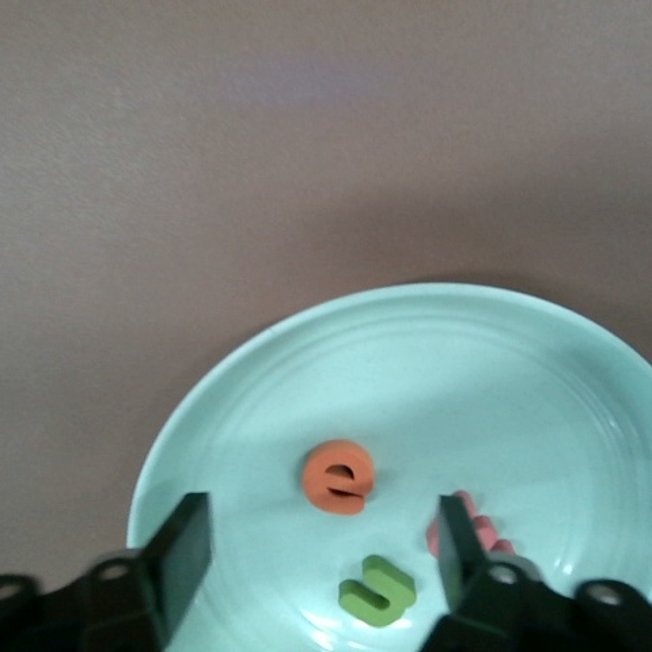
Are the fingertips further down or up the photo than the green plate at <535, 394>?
Down.

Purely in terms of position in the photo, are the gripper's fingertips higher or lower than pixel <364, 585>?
Higher.

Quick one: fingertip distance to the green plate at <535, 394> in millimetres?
82 millimetres.

